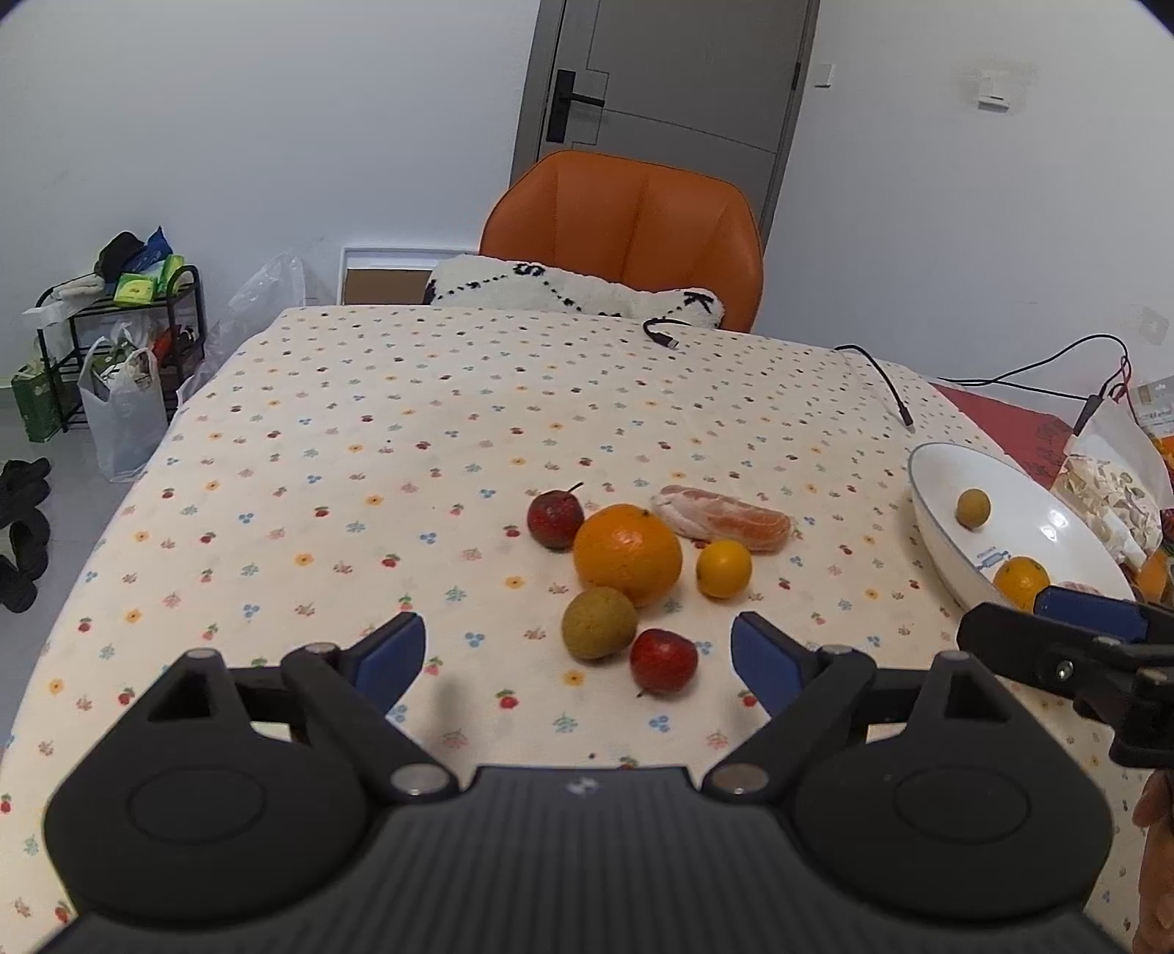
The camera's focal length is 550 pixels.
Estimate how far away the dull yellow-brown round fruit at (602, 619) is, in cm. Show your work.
Real size ≈ 2.7 cm
Opposite edges: (562, 635), (634, 608)
Size in pixels = √((634 - 562)² + (635 - 608)²) = 77 px
Distance = focal length · real size / size in pixels = 550 · 2.7 / 77 = 19.3 cm
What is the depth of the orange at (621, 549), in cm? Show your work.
Real size ≈ 4.2 cm
Opposite edges: (578, 531), (679, 574)
Size in pixels = √((679 - 578)² + (574 - 531)²) = 110 px
Distance = focal length · real size / size in pixels = 550 · 4.2 / 110 = 21.0 cm
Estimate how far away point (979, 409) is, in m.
0.564
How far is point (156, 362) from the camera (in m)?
1.137
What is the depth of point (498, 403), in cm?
33.5
